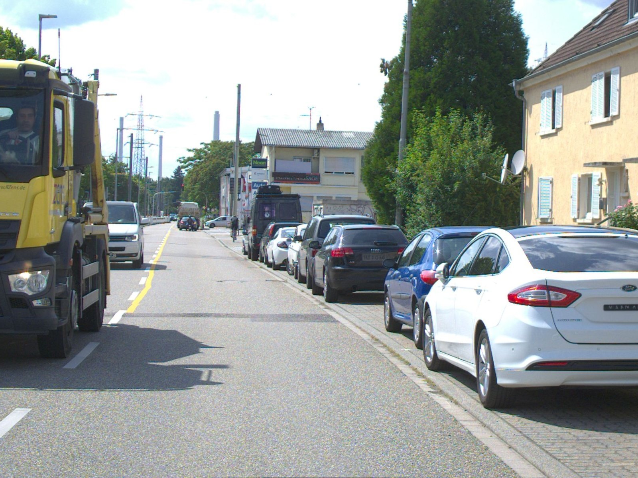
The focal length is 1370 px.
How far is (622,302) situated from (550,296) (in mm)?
531

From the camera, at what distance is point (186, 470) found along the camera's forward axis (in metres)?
8.28

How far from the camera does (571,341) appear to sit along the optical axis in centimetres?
1009

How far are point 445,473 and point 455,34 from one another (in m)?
52.7

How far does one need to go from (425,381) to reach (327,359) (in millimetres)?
2168

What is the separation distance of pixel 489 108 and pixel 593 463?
51250 millimetres

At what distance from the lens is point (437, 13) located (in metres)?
60.7

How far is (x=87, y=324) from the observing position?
1524cm

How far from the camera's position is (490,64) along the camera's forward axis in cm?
5934

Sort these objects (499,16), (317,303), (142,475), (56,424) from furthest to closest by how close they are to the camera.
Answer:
(499,16), (317,303), (56,424), (142,475)

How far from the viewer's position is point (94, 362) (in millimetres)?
14419

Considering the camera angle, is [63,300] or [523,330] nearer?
[523,330]

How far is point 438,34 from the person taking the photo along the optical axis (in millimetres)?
59998

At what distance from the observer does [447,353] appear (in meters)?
13.8

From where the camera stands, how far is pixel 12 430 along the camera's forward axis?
965 cm

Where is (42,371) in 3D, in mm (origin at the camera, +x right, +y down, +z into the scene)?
(-2725, 1300, 13462)

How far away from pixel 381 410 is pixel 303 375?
2.43 m

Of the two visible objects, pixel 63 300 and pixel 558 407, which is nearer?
pixel 558 407

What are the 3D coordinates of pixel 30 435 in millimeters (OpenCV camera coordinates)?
(-2033, 1373, 9610)

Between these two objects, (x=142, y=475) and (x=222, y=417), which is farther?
(x=222, y=417)

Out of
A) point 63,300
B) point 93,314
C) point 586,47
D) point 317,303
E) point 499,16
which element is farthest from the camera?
point 499,16

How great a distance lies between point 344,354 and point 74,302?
3194mm

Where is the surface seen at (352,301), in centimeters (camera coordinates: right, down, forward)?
(62, 114, 2498)
